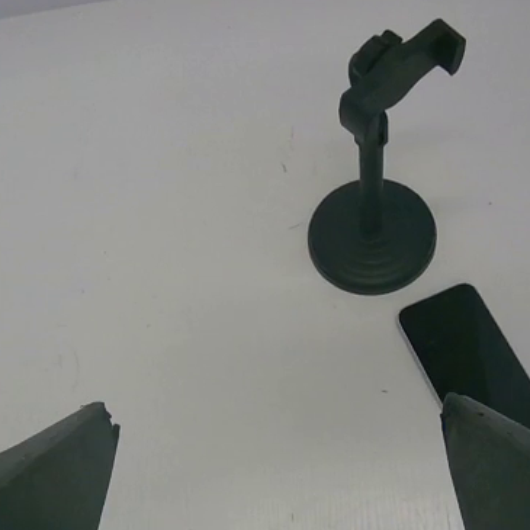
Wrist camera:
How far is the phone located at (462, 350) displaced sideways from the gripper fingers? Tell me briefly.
Maybe 14.1 cm to the right.
